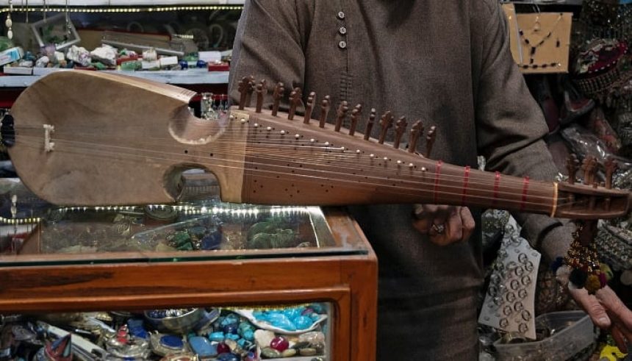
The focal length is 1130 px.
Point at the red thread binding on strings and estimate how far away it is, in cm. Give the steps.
Pixel: (436, 180)
Opposite edges: (435, 204), (439, 160)
Size in pixels = sqrt((439 - 435)^2 + (204 - 160)^2) = 44 px
Physical size ≈ 6.1 cm
Depth = focal length * physical size / size in pixels = 1130 * 6.1 / 44 = 156.7 cm
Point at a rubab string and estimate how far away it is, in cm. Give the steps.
Pixel: (178, 154)
Opposite edges: (38, 147), (549, 198)
Size in pixels = sqrt((549 - 38)^2 + (198 - 147)^2) = 514 px
Physical size ≈ 71.3 cm
Depth = focal length * physical size / size in pixels = 1130 * 71.3 / 514 = 156.7 cm
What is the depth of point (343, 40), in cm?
183.5
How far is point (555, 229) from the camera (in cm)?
173.1
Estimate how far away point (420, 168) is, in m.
1.591
